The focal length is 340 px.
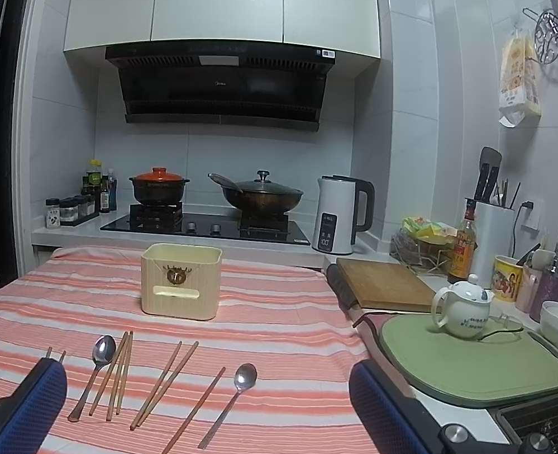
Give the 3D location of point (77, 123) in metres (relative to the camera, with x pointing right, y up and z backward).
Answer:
(-0.874, 0.488, -1.299)

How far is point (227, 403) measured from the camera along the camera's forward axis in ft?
1.444

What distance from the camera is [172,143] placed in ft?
5.133

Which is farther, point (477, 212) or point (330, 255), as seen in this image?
point (330, 255)

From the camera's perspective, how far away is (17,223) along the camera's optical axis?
935mm

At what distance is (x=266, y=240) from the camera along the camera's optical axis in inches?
47.32

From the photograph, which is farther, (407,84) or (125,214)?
(125,214)

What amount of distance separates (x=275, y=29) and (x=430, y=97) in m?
0.618

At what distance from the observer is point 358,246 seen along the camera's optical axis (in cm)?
124.9

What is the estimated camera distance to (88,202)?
1.293m

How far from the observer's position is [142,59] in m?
1.175

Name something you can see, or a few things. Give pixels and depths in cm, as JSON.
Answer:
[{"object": "larger spoon", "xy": [103, 350], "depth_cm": 48.3}, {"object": "striped tablecloth", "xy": [268, 297], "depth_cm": 84.4}, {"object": "smaller spoon", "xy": [232, 403], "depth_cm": 44.2}, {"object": "wooden board", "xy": [386, 285], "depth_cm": 78.6}, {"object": "teapot", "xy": [464, 311], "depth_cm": 53.8}, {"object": "cream holder box", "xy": [180, 282], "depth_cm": 66.5}]

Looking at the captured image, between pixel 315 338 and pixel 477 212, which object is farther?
pixel 477 212

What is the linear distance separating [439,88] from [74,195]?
157.6 centimetres

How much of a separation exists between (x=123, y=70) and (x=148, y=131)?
0.349m

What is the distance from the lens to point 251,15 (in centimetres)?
113.3

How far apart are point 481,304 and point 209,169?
134.1 centimetres

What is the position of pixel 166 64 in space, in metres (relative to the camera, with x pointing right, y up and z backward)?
(-0.430, 0.687, -1.258)
